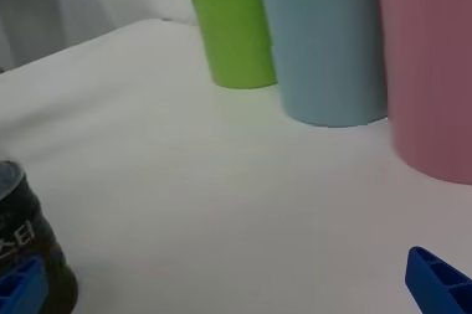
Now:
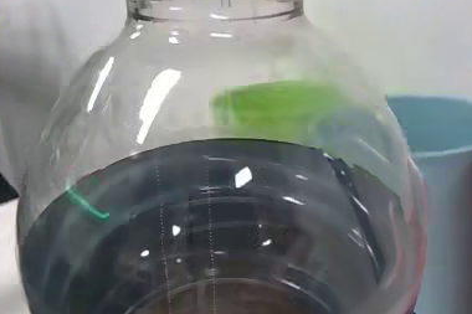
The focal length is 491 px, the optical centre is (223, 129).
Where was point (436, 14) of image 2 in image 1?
out of view
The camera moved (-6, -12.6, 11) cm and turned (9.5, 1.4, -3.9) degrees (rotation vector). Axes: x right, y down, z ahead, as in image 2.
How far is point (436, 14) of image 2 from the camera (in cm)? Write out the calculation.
Match in image 1: out of view, so can't triangulate
Depth by eye ~ 48.9 cm
